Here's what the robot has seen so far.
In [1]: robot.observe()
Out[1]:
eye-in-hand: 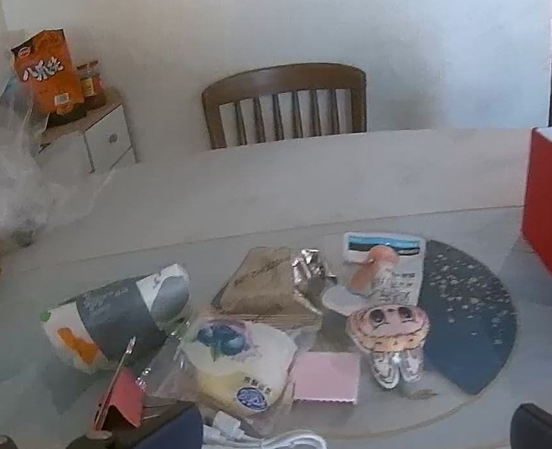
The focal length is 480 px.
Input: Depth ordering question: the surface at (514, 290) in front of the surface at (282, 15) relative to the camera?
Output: Yes.
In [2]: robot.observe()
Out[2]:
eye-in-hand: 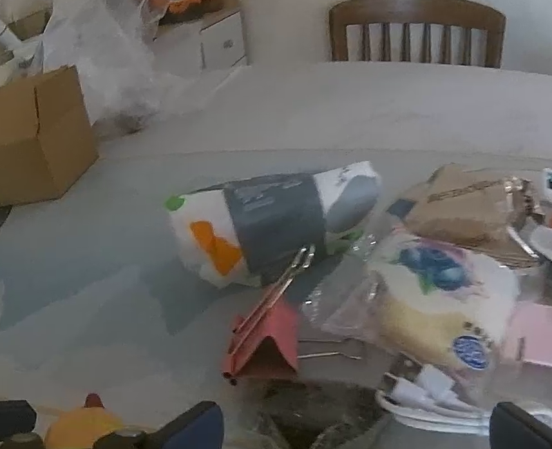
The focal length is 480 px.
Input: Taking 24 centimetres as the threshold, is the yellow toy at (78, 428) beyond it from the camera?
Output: No.
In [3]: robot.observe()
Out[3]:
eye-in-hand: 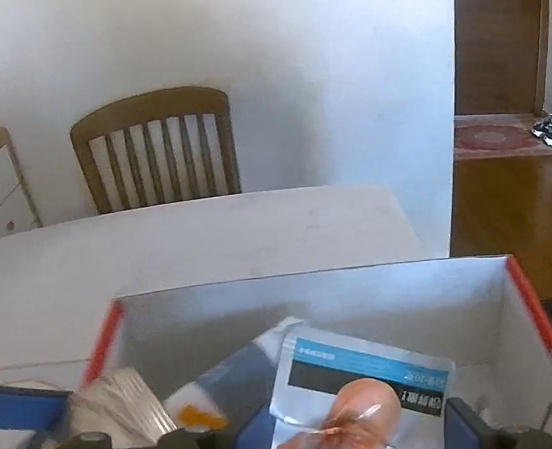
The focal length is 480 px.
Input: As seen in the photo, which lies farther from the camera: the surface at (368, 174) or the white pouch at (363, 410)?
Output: The surface at (368, 174).
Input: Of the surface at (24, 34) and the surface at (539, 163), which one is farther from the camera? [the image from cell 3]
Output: The surface at (539, 163).
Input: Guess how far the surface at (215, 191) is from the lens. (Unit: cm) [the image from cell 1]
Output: 61.6 centimetres.
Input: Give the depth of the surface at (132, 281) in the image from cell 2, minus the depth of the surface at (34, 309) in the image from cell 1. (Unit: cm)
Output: -13.9 centimetres.
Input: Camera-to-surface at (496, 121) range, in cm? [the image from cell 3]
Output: 274.4 centimetres.
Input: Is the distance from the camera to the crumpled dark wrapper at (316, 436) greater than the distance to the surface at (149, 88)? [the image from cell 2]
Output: No.
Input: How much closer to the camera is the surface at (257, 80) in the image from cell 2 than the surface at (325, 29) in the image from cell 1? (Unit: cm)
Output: 63.1 centimetres.
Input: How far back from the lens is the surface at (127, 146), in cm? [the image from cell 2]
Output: 50.8 centimetres.
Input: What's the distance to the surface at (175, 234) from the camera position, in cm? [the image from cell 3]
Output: 60.8 centimetres.
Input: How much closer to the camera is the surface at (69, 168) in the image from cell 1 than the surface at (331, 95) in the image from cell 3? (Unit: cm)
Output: 52.0 centimetres.
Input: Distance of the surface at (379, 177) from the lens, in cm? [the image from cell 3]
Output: 135.3 centimetres.
